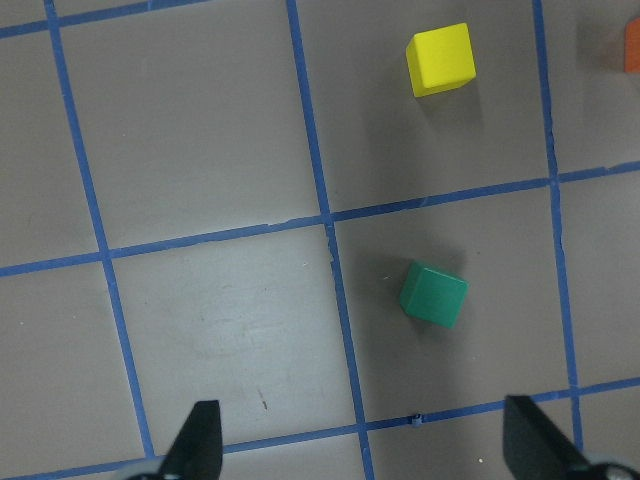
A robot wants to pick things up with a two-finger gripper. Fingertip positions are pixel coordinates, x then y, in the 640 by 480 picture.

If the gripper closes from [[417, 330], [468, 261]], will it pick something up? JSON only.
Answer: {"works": true}

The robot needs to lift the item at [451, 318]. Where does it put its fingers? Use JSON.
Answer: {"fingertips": [[394, 275], [464, 304]]}

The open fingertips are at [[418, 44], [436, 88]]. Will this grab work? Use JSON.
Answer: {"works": false, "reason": "too_narrow"}

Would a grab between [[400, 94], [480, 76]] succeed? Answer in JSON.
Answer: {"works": true}

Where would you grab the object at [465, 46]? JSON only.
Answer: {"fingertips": [[390, 55], [480, 60]]}

